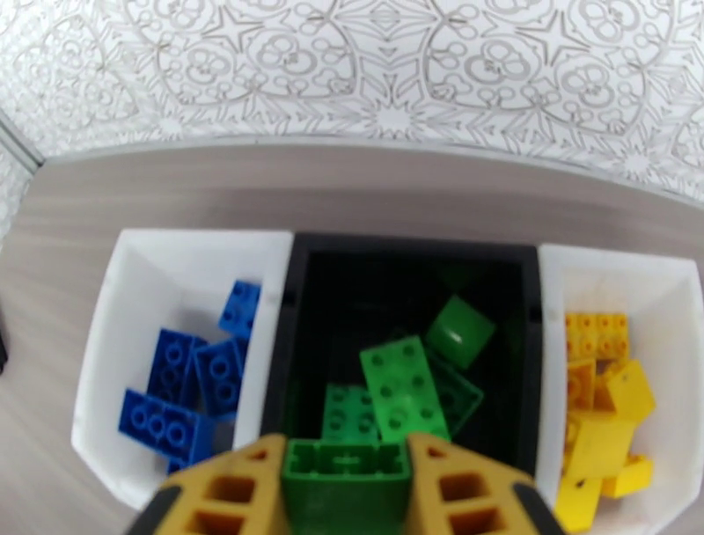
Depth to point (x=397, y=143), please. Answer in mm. Roughly 319 mm.
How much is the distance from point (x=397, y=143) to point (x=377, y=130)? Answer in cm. It's about 2.2 cm.
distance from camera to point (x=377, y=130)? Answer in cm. I'd estimate 31.8 cm.
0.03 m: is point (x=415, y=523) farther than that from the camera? yes
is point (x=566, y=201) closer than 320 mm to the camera yes
